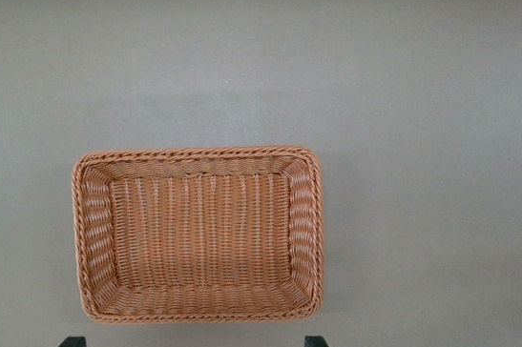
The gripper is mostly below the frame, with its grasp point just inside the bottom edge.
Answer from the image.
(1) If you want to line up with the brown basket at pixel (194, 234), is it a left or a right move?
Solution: left
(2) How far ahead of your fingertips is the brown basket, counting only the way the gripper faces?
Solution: about 0.404 m
